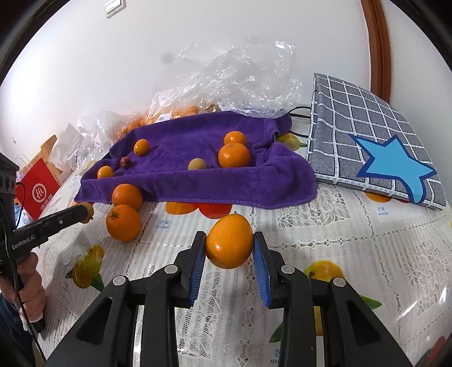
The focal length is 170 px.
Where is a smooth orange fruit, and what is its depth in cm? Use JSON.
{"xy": [229, 245], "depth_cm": 10.4}
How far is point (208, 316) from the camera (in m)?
0.105
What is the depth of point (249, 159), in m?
0.219
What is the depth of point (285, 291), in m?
0.068
